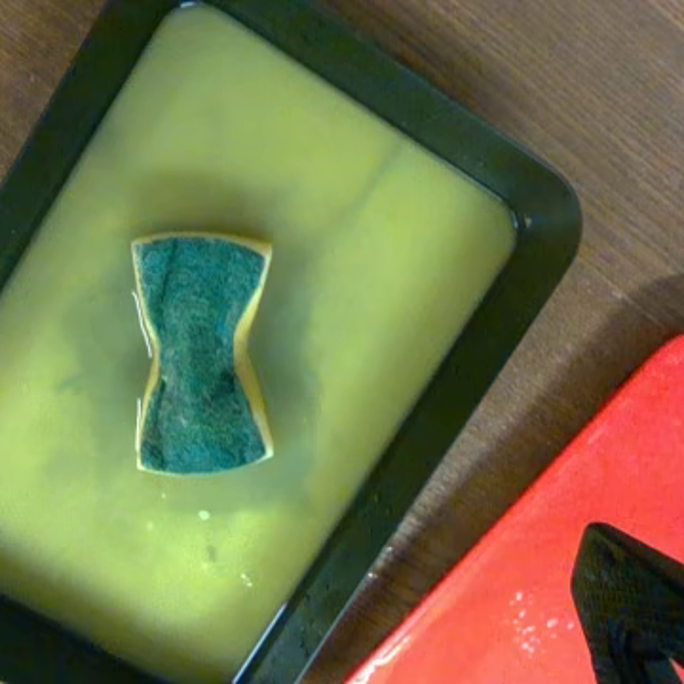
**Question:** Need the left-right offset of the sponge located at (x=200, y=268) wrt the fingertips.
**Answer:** Left 2.7 cm.

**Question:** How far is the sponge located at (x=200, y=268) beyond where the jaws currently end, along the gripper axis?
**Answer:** 14.8 cm.

